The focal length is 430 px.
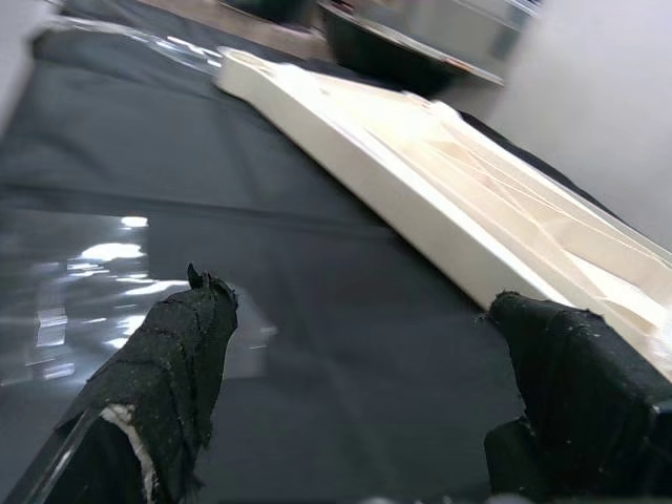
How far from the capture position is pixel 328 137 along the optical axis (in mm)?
368

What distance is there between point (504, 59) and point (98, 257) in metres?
0.932

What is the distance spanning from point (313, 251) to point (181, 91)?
0.245 metres

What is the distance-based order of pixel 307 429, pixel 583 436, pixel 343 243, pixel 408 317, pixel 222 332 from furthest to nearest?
pixel 343 243 → pixel 408 317 → pixel 307 429 → pixel 222 332 → pixel 583 436

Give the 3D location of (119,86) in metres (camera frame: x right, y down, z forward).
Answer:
(-0.190, -0.143, 0.366)

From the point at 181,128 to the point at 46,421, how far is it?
0.858ft

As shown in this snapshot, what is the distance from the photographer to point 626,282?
1.325 feet

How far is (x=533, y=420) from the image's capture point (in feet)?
0.274

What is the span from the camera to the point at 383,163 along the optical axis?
0.331 m

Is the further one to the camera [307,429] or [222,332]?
[307,429]

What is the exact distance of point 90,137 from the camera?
28.5cm

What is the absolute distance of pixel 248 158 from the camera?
1.145 feet

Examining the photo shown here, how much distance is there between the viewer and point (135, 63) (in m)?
0.423

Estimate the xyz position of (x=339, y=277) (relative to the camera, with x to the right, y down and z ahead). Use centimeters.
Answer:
(0.0, 1.6, 26.3)

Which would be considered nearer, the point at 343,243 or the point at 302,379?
the point at 302,379

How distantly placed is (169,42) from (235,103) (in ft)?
0.536

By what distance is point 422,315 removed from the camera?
0.263 metres

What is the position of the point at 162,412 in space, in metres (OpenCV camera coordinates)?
(-0.027, 0.024, 0.064)

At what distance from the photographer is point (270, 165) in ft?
1.160

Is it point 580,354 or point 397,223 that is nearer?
point 580,354

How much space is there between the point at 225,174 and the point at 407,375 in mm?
193

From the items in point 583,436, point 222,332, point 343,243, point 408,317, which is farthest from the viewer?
point 343,243

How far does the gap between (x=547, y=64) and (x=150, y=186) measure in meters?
0.854
